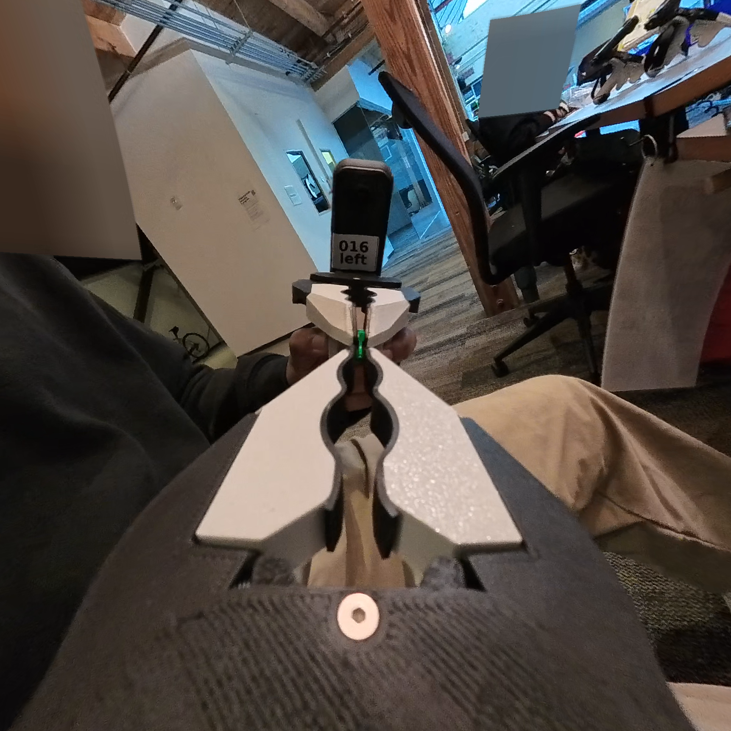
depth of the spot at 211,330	498.6 centimeters
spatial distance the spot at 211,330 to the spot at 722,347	520.0 centimeters
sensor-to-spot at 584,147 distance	126.9 centimeters
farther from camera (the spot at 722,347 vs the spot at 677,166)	the spot at 722,347
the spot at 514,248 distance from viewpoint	104.4 centimeters
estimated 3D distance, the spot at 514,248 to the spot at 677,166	42.1 centimeters
